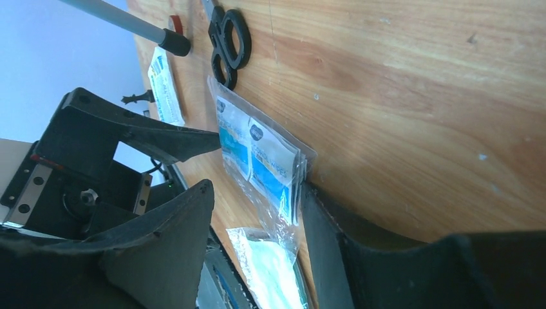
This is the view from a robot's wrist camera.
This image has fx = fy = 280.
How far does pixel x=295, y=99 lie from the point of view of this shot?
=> 140 millimetres.
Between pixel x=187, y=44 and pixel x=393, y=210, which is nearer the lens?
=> Pixel x=393, y=210.
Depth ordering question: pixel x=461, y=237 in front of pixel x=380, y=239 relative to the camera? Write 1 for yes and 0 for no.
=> 1
